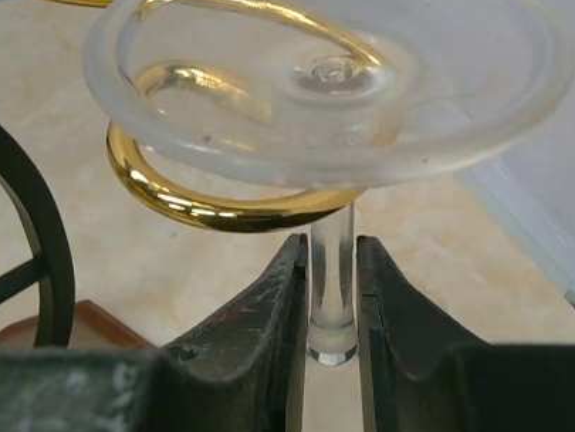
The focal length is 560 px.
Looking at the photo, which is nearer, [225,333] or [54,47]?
[225,333]

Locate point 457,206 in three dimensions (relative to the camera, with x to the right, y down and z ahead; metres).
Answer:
(0.115, -0.006, 0.366)

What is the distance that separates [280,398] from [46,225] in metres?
0.163

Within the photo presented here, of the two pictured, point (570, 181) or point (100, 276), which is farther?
point (100, 276)

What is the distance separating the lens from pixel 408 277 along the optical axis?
0.338 meters

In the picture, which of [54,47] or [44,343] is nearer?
[44,343]

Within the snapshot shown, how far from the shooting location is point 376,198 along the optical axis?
375mm

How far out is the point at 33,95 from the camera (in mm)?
453

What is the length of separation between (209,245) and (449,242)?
15.3 centimetres

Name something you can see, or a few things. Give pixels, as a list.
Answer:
- clear wine glass [330,61]

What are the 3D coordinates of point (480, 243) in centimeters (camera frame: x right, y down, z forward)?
(12.4, 1.8, 34.9)

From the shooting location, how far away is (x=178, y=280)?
34.8cm

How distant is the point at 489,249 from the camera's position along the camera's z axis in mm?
346

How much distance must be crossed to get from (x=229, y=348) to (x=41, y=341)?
17.9 centimetres

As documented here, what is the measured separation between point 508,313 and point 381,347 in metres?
0.268

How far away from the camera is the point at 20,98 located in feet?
1.484

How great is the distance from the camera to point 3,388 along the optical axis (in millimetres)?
36

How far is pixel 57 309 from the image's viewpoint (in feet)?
0.745
